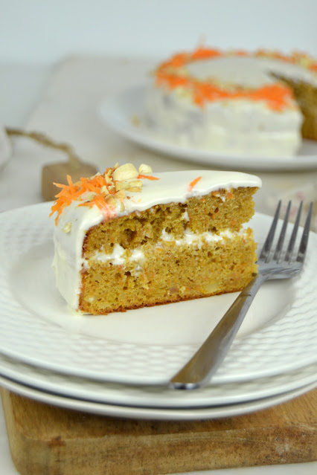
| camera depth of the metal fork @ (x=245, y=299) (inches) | 26 |
